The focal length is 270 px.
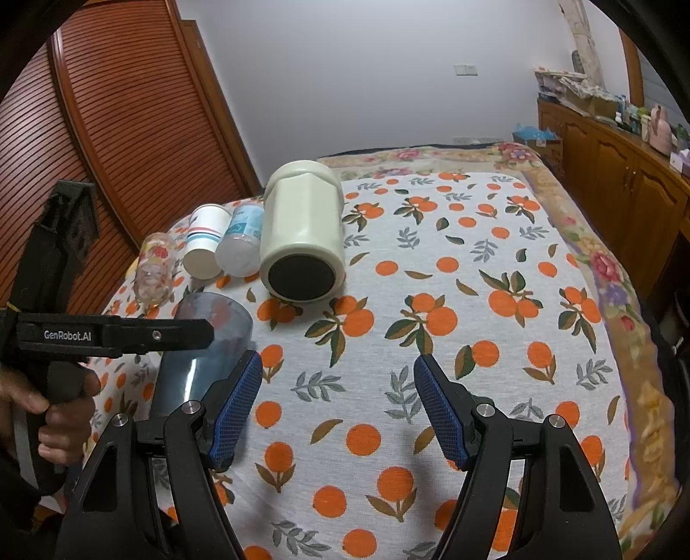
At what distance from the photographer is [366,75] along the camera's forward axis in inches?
60.96

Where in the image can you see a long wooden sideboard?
(621, 172)

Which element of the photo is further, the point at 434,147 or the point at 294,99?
the point at 294,99

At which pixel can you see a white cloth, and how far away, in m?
(431,302), 0.205 m

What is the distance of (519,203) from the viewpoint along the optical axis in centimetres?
26.7

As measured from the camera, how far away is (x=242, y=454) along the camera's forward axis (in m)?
0.15

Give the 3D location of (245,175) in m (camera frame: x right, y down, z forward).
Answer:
(-0.532, -0.639, 1.374)

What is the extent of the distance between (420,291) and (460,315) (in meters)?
0.04

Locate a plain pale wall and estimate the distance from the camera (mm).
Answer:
(367,78), 1568 mm

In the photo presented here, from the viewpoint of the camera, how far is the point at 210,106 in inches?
40.29

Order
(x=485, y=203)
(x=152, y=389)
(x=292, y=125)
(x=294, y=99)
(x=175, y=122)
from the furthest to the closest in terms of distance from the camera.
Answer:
(x=292, y=125) → (x=294, y=99) → (x=175, y=122) → (x=485, y=203) → (x=152, y=389)

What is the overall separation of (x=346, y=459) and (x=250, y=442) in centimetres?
7.0

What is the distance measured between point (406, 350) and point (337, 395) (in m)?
0.06

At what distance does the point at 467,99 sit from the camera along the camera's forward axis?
1.49 metres

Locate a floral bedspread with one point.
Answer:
(613,276)

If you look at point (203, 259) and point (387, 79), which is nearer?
point (203, 259)

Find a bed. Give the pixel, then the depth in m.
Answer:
(496, 241), 0.233 m

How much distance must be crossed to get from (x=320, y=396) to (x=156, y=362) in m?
0.19

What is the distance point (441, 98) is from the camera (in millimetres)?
1552

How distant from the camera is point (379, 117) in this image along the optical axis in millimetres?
1799

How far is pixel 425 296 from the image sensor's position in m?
0.21

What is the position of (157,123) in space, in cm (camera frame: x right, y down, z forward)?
(-75.8, -68.2, 76.3)

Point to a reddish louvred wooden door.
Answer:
(130,129)
